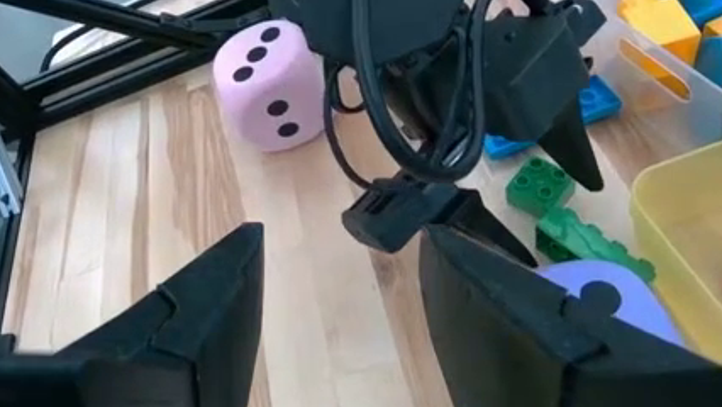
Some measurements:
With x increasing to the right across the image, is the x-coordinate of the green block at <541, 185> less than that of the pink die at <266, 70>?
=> no
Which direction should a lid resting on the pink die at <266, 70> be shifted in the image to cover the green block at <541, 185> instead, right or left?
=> right
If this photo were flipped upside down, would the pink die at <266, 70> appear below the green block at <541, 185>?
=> yes
